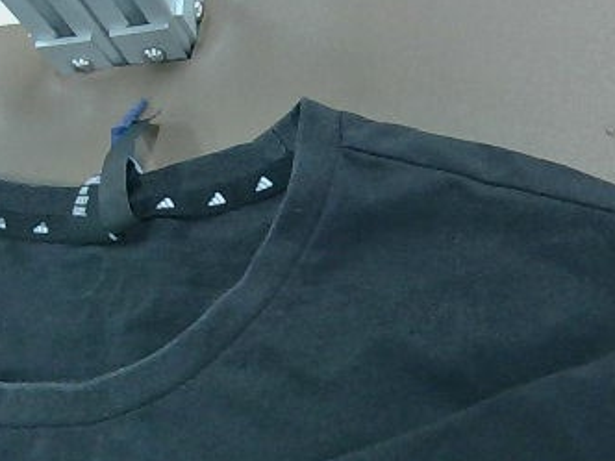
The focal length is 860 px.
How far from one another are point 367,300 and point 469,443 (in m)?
0.060

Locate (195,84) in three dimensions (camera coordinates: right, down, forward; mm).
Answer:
(-46, -60, 349)

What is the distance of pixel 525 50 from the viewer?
0.325 m

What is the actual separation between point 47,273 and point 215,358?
8.3cm

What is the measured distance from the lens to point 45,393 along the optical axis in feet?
0.999

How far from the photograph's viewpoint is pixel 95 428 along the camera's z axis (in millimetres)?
300

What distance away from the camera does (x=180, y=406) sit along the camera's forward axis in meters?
0.297

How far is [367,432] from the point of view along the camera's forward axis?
0.280 meters

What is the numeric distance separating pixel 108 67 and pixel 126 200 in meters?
0.074

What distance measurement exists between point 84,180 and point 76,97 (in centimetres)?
3.9

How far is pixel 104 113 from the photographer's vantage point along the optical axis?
1.163 feet

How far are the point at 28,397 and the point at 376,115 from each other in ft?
0.546

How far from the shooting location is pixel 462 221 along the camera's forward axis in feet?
0.984

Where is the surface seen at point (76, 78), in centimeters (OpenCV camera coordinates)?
(-9.8, -6.5, 36.3)

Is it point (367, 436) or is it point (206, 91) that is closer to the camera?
point (367, 436)

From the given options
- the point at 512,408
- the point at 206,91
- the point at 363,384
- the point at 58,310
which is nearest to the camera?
the point at 512,408

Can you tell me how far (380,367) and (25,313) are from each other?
0.463ft

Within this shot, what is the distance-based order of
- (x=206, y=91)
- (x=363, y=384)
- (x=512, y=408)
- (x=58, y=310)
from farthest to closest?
(x=206, y=91) → (x=58, y=310) → (x=363, y=384) → (x=512, y=408)

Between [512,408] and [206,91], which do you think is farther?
[206,91]

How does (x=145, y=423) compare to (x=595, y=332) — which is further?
(x=145, y=423)

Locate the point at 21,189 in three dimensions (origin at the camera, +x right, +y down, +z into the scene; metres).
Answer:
(-0.118, -0.017, 0.349)

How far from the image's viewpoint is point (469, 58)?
32.9 cm

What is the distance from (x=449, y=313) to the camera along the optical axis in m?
0.289
